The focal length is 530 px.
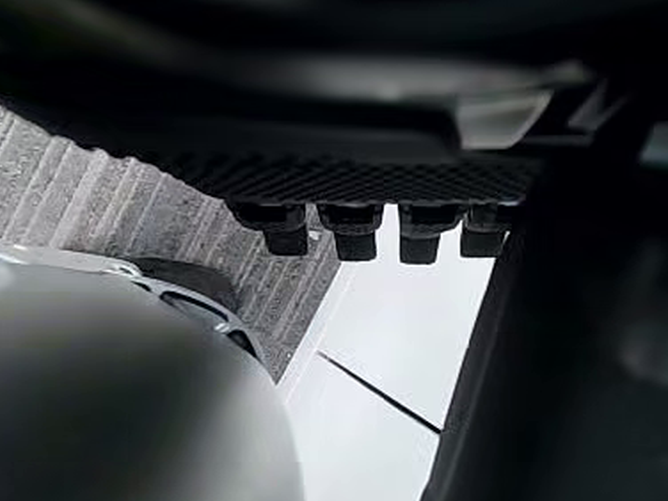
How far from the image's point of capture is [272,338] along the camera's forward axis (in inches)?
24.86

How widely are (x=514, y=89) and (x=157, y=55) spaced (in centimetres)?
3.3

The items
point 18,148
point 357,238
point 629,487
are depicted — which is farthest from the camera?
point 18,148

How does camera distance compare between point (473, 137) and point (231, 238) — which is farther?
point (231, 238)

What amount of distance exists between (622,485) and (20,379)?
0.102 m

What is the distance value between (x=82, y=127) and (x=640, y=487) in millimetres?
69

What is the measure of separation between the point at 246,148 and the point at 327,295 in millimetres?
570

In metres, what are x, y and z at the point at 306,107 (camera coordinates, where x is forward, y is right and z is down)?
(0.056, -0.002, -0.014)

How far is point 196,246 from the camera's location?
2.035 ft

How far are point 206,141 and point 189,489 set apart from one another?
0.277 ft

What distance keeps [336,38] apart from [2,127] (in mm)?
640

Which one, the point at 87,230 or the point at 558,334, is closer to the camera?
the point at 558,334

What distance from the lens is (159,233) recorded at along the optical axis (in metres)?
0.614

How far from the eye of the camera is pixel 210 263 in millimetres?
623

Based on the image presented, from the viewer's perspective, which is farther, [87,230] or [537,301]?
[87,230]

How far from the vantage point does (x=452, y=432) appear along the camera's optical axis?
0.057m

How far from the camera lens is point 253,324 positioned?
628 millimetres

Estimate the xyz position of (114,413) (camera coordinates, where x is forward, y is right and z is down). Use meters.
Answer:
(0.106, -0.044, 0.033)

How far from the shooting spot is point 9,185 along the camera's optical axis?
59.1 centimetres

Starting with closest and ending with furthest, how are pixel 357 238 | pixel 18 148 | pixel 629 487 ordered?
pixel 629 487 → pixel 357 238 → pixel 18 148

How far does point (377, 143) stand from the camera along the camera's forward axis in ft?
0.194

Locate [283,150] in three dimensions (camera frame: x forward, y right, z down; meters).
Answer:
(0.066, -0.006, -0.011)

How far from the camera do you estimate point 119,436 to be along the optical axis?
100 mm
